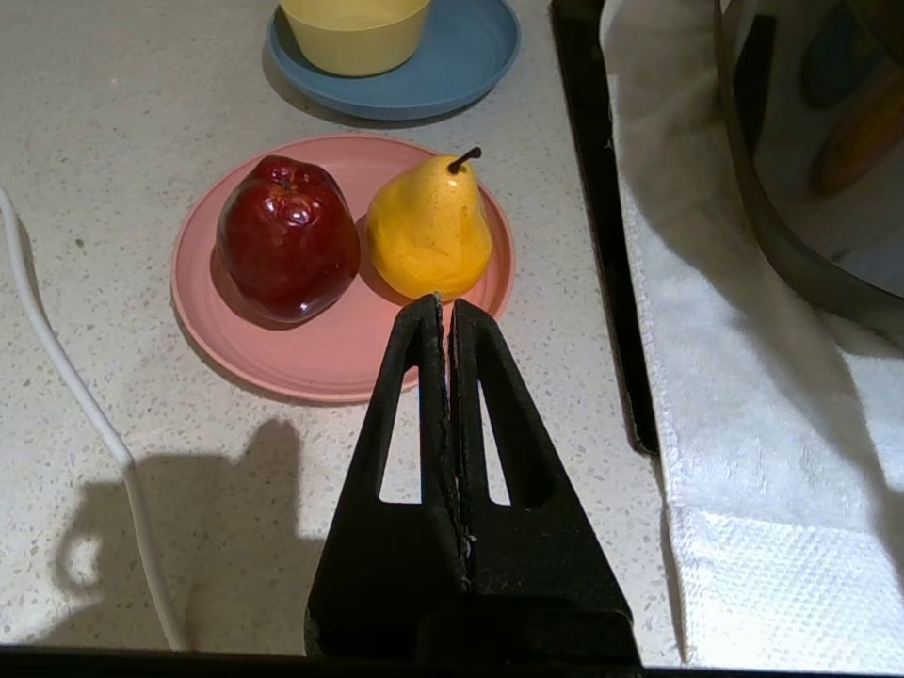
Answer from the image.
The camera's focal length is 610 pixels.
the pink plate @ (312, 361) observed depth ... 12.7 in
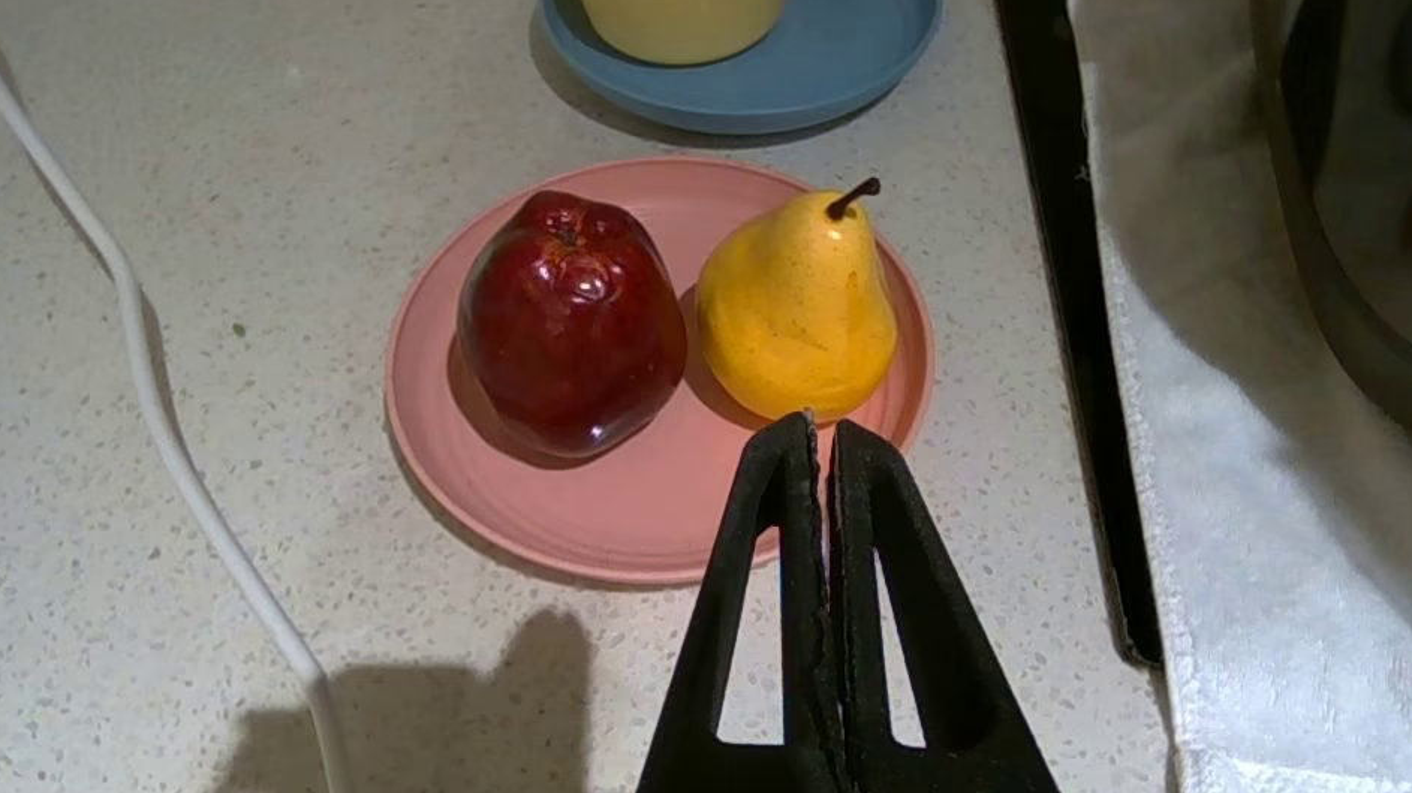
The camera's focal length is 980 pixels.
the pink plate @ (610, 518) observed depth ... 12.7 in
